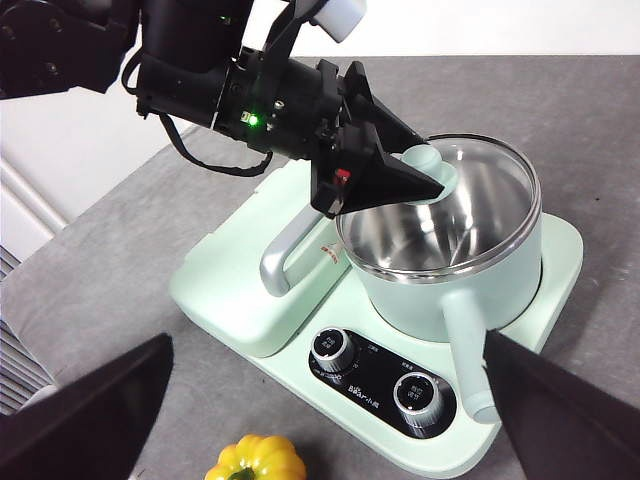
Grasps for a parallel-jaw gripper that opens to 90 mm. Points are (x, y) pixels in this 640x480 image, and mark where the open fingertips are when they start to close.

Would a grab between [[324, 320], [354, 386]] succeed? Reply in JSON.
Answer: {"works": true}

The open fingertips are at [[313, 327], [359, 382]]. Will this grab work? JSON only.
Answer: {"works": true}

